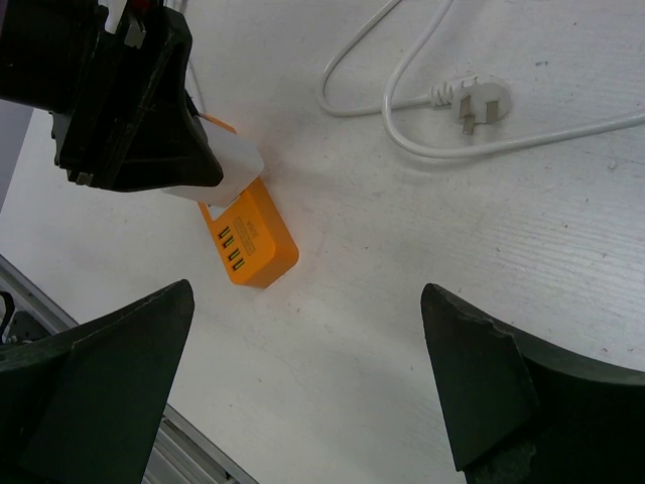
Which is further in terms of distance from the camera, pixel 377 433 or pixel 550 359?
pixel 377 433

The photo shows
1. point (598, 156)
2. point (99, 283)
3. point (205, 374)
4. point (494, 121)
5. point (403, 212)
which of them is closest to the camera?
point (598, 156)

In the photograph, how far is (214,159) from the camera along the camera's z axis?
0.25 meters

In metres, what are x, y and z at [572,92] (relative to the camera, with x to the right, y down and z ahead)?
(0.147, -0.091, 0.229)

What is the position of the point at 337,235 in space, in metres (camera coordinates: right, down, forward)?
(0.011, -0.009, 0.297)

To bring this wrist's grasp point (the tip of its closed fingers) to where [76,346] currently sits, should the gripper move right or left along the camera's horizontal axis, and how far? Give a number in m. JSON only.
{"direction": "left", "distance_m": 0.047}

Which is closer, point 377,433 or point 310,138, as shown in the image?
point 377,433

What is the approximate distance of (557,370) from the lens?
0.229 feet

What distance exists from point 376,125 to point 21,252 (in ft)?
1.81

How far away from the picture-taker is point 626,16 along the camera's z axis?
8.72 inches

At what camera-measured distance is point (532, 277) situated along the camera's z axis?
0.23 metres

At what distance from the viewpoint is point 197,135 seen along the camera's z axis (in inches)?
8.96

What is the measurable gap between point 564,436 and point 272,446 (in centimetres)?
27.7

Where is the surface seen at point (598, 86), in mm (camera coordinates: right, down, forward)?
(158, -92, 223)

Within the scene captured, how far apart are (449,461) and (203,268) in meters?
0.25

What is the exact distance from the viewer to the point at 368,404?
0.27 m

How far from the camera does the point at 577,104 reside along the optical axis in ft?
0.75

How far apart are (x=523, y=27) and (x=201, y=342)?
1.125 feet

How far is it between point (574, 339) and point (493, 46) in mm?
189

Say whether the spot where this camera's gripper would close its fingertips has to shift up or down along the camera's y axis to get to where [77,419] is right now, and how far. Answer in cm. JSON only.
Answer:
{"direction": "down", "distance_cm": 1.9}

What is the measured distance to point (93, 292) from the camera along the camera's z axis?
45.2cm

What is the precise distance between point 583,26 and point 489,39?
0.172 feet

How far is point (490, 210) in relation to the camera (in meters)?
0.24

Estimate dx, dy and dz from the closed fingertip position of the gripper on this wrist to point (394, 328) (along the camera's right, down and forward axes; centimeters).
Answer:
(5.4, 3.7, 11.5)

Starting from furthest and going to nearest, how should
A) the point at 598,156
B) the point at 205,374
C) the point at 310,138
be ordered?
the point at 205,374 → the point at 310,138 → the point at 598,156

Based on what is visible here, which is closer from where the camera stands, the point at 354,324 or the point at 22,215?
the point at 354,324

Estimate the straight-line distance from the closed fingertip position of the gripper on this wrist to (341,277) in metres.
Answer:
0.14
